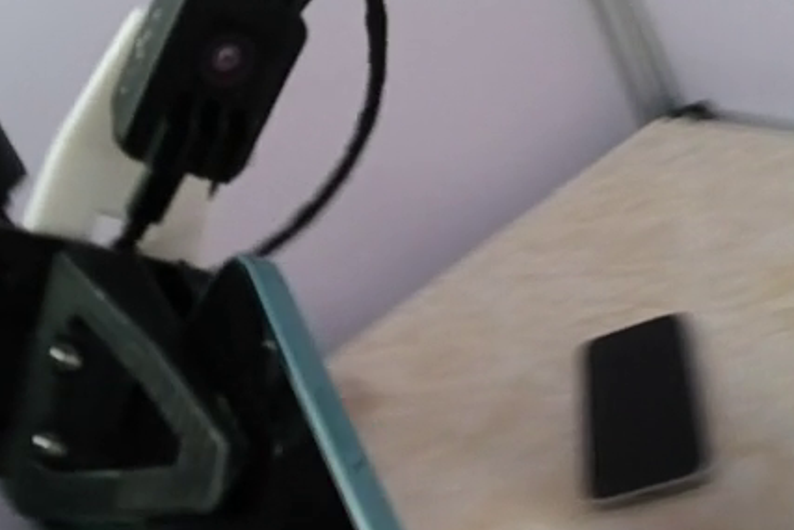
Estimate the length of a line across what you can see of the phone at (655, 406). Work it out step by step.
Real span ~ 7.1 cm
Opposite edges: (584, 416), (702, 400)
Span in pixels = sqrt((702 - 584)**2 + (416 - 400)**2) = 119 px
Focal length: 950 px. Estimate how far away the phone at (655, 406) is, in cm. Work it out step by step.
Distance from the camera = focal length * real span / span in pixels = 950 * 7.1 / 119 = 56.7 cm
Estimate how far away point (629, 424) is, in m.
0.526
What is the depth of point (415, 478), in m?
0.591
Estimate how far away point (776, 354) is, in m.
0.529
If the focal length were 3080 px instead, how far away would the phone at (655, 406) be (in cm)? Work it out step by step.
Distance from the camera = focal length * real span / span in pixels = 3080 * 7.1 / 119 = 183.8 cm
